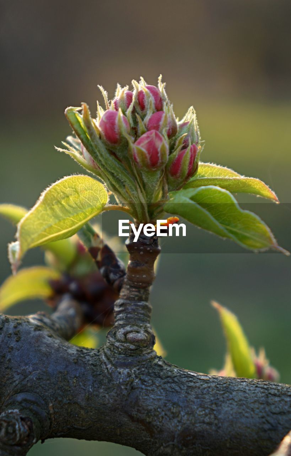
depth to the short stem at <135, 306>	0.170 m
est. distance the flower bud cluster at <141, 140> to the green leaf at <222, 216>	0.022 m
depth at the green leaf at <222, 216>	0.147 m
